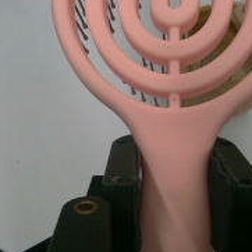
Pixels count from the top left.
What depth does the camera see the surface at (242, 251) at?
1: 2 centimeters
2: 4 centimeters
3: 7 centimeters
3: 7 centimeters
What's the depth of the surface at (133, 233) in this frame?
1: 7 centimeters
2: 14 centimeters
1: 7 centimeters
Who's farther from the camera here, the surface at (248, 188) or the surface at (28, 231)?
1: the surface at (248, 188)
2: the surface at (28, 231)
2: the surface at (28, 231)
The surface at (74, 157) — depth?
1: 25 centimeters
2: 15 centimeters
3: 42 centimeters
1: 25 centimeters
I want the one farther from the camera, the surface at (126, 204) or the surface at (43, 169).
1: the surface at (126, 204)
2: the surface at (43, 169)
2: the surface at (43, 169)
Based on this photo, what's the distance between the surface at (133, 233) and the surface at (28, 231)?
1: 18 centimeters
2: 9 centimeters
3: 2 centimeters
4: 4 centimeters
1: 18 centimeters
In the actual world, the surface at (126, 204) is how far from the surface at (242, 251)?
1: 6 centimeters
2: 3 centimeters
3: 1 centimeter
2: 3 centimeters
